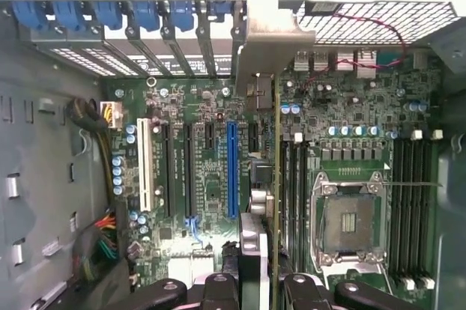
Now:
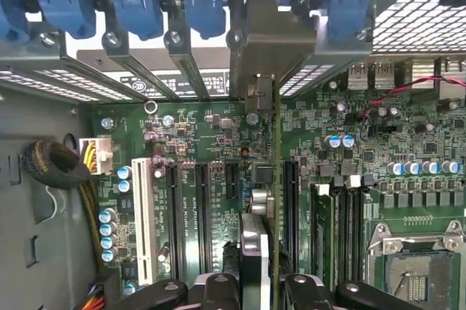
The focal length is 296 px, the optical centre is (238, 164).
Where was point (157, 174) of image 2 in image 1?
[155, 130]
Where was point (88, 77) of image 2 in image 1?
[114, 55]
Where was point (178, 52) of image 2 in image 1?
[168, 39]
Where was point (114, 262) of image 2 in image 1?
[122, 196]
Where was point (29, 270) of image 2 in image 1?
[69, 184]
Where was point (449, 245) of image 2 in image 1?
[371, 190]
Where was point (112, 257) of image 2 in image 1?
[120, 191]
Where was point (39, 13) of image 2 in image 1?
[90, 15]
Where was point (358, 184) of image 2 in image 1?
[301, 140]
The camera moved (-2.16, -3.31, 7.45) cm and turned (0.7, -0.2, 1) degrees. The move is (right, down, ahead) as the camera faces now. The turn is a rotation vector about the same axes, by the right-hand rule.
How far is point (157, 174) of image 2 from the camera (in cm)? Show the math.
In image 1: (155, 130)
Lens distortion: small
Without the rotation = (155, 130) rotated by (-0.7, 0.2, -1) degrees = (156, 135)
Shift in y = 135 - 174 = -39 px
Pixels from centre = 135 - 164 = -29 px
Depth = (focal length * move down - pixels from centre * move ahead) / shift = (296 * (-3.31) - (-29) * 7.45) / (-39) = (-979.76 - (-216.05)) / (-39) = -763.71 / (-39) = 19.6 cm
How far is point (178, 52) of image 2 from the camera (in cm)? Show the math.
In image 1: (168, 39)
Lens distortion: small
Without the rotation = (168, 39) rotated by (-0.7, 0.2, -1) degrees = (167, 45)
Shift in x = 167 - 178 = -11 px
Pixels from centre = 167 - 238 = -71 px
Depth = (focal length * move right - pixels from centre * move ahead) / shift = (296 * (-2.16) - (-71) * 7.45) / (-11) = (-639.36 - (-528.95)) / (-11) = -110.41 / (-11) = 10.0 cm
